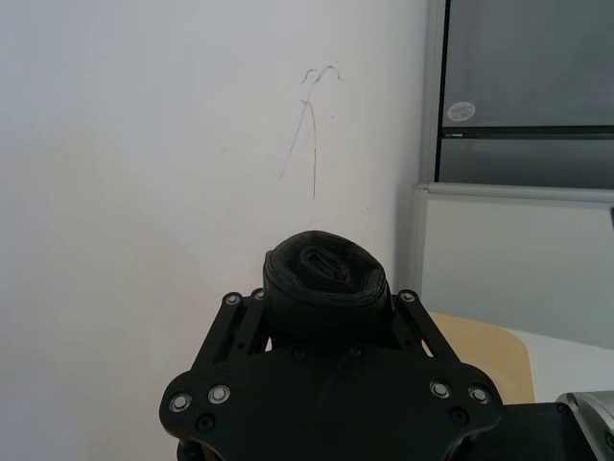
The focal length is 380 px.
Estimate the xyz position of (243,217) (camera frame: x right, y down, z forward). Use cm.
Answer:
(-5.5, -1.3, 33.2)

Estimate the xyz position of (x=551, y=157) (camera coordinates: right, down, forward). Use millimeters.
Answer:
(768, -234, 1172)

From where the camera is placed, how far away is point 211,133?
28.0cm

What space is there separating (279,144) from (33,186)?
240mm

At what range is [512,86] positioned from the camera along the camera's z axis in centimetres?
117.2

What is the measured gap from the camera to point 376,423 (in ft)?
0.313

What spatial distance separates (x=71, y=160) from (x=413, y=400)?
186mm

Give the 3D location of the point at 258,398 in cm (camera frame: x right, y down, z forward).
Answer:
(-1.3, 4.6, 10.4)

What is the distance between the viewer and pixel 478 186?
2.830 ft

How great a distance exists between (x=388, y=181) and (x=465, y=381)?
0.784m

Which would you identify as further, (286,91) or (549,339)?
(549,339)

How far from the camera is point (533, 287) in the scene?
2.837 feet

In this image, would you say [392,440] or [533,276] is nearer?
[392,440]

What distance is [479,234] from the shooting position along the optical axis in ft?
2.907

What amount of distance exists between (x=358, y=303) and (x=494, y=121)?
1.294m

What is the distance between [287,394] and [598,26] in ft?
4.608

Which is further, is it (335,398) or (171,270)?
(171,270)

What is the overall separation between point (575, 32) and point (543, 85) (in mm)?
153

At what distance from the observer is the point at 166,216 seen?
0.813 ft

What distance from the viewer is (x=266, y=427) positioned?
0.095 meters

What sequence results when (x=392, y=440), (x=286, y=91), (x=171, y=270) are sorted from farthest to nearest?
1. (x=286, y=91)
2. (x=171, y=270)
3. (x=392, y=440)

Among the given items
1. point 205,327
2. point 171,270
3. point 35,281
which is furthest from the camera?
point 205,327

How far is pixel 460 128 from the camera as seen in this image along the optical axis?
1260mm
